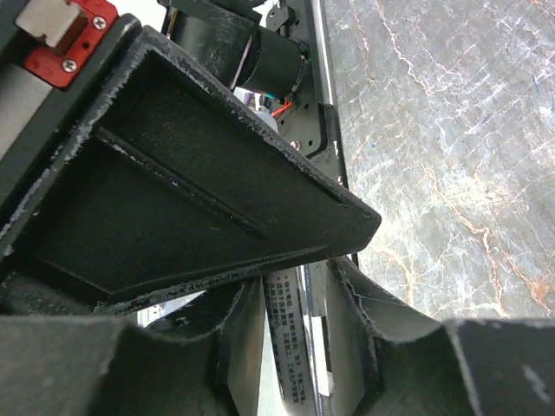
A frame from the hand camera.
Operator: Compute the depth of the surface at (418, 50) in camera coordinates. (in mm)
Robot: 287 millimeters
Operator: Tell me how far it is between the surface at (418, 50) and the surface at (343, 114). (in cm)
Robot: 8.6 centimeters
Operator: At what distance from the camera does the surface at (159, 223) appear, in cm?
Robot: 9.1 centimeters
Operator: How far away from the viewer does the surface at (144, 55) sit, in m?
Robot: 0.078 meters
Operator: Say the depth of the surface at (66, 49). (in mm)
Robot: 72 millimeters
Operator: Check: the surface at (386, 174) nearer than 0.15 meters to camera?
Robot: no
